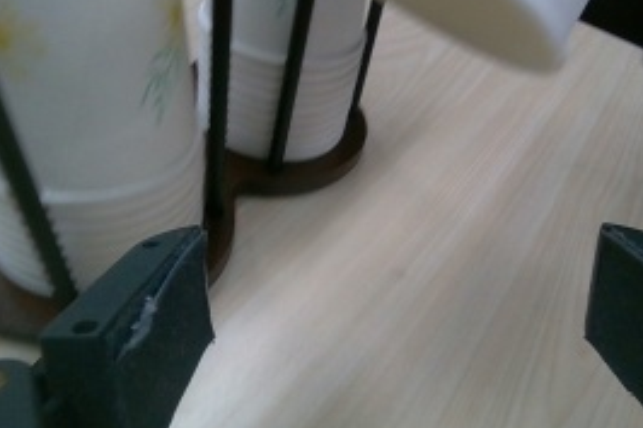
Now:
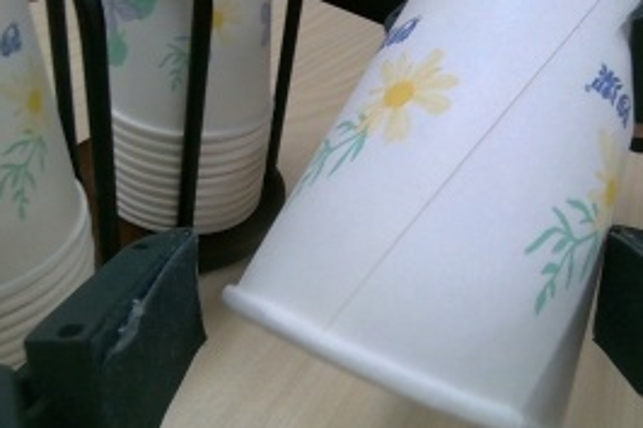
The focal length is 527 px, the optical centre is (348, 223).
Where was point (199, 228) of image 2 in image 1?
[290, 154]
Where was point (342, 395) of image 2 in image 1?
[421, 314]
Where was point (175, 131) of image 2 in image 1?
[276, 58]
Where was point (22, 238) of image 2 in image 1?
[158, 142]
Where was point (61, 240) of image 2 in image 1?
[185, 149]
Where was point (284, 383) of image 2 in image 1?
[368, 299]
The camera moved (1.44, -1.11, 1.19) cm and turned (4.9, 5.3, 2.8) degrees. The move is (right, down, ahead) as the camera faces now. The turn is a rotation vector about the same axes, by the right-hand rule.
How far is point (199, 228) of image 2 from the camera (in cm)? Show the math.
Match in image 1: (290, 154)
Lens distortion: small
Without the rotation = (290, 154) rotated by (-4.9, -5.3, -2.8) degrees = (238, 203)
Disparity in x = 238 - 199 = 39 px
Pixels from centre = 238 - 348 = -110 px
Depth = (focal length × move right - pixels from centre × move ahead) / disparity = (527 × 1.44 - (-110) × 1.19) / 39 = (758.88 - (-130.9)) / 39 = 889.78 / 39 = 22.8 cm
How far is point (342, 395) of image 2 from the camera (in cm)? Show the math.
Match in image 1: (421, 314)
Lens distortion: small
Without the rotation = (421, 314) rotated by (-4.9, -5.3, -2.8) degrees = (378, 358)
Disparity in y = 358 - 395 = -37 px
Pixels from centre = 358 - 223 = 135 px
Depth = (focal length × move down - pixels from centre × move ahead) / disparity = (527 × (-1.11) - 135 × 1.19) / (-37) = (-584.97 - 160.65) / (-37) = -745.62 / (-37) = 20.2 cm
